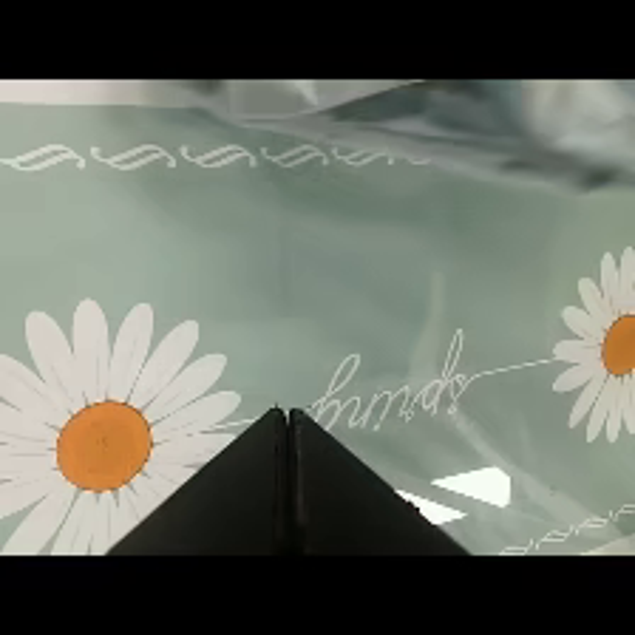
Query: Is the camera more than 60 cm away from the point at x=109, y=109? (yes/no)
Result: no
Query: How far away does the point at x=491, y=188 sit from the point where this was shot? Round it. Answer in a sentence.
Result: From the viewpoint of this photo, the point at x=491, y=188 is 35 cm away.
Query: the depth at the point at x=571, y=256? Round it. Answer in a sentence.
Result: Looking through the camera, the point at x=571, y=256 is about 38 cm away.
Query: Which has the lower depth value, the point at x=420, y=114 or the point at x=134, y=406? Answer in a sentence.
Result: Between the point at x=134, y=406 and the point at x=420, y=114, the nearer to the camera turns out to be the point at x=134, y=406.
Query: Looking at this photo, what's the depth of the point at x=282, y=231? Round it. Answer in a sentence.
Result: The photo places the point at x=282, y=231 at a depth of 29 cm.
